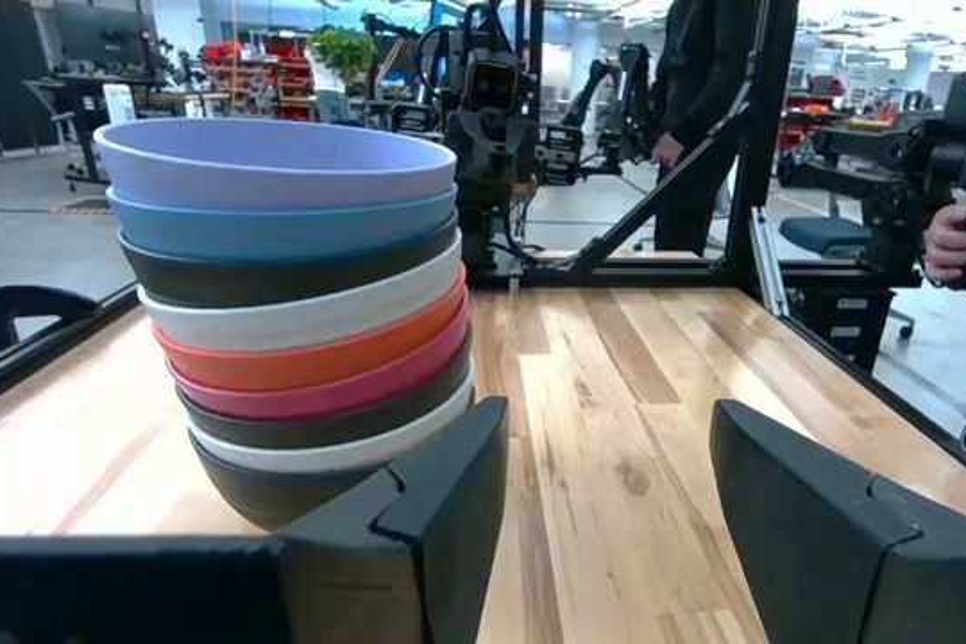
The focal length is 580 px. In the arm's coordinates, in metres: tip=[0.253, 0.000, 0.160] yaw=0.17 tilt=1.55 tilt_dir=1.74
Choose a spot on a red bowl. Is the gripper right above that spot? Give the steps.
Red bowl: at (326, 399)
Spot straight below the gripper: below the image
Error right in the image: about -0.111 m
Error up in the image: about 0.124 m
Image right, in the arm's axes = (cos(yaw), sin(yaw)) = (cos(0.17), sin(0.17)) = (0.986, 0.169)
Image up, in the arm's axes = (-sin(yaw), cos(yaw)) = (-0.169, 0.986)
Move = error right * image right + error up * image up = -0.111 * (0.986, 0.169) + 0.124 * (-0.169, 0.986) = (-0.130, 0.104) m
Target = tip + move = (0.253, 0.000) + (-0.130, 0.104) = (0.123, 0.104) m
Distance to move = sqrt((-0.130)^2 + 0.104^2) = 0.166 m
Lined up (within 0.02 m)? 0.166 >= 0.02, so no
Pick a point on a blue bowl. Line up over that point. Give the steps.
Blue bowl: at (183, 233)
Spot straight below the gripper: below the image
Error right in the image: about -0.150 m
Error up in the image: about 0.111 m
Image right, in the arm's axes = (cos(yaw), sin(yaw)) = (cos(0.17), sin(0.17)) = (0.986, 0.169)
Image up, in the arm's axes = (-sin(yaw), cos(yaw)) = (-0.169, 0.986)
Move = error right * image right + error up * image up = -0.150 * (0.986, 0.169) + 0.111 * (-0.169, 0.986) = (-0.167, 0.084) m
Target = tip + move = (0.253, 0.000) + (-0.167, 0.084) = (0.086, 0.084) m
Distance to move = sqrt((-0.167)^2 + 0.084^2) = 0.187 m
Lined up before moving (within 0.02 m)? 0.187 >= 0.02, so no
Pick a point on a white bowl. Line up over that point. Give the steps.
White bowl: at (306, 322)
Spot straight below the gripper: below the image
Error right in the image: about -0.113 m
Error up in the image: about 0.119 m
Image right, in the arm's axes = (cos(yaw), sin(yaw)) = (cos(0.17), sin(0.17)) = (0.986, 0.169)
Image up, in the arm's axes = (-sin(yaw), cos(yaw)) = (-0.169, 0.986)
Move = error right * image right + error up * image up = -0.113 * (0.986, 0.169) + 0.119 * (-0.169, 0.986) = (-0.132, 0.098) m
Target = tip + move = (0.253, 0.000) + (-0.132, 0.098) = (0.121, 0.098) m
Distance to move = sqrt((-0.132)^2 + 0.098^2) = 0.164 m
Lined up before moving (within 0.02 m)? 0.164 >= 0.02, so no
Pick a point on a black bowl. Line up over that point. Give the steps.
Black bowl: at (188, 283)
Spot straight below the gripper: below the image
Error right in the image: about -0.153 m
Error up in the image: about 0.113 m
Image right, in the arm's axes = (cos(yaw), sin(yaw)) = (cos(0.17), sin(0.17)) = (0.986, 0.169)
Image up, in the arm's axes = (-sin(yaw), cos(yaw)) = (-0.169, 0.986)
Move = error right * image right + error up * image up = -0.153 * (0.986, 0.169) + 0.113 * (-0.169, 0.986) = (-0.170, 0.086) m
Target = tip + move = (0.253, 0.000) + (-0.170, 0.086) = (0.083, 0.086) m
Distance to move = sqrt((-0.170)^2 + 0.086^2) = 0.191 m
Lined up before moving (within 0.02 m)? 0.191 >= 0.02, so no
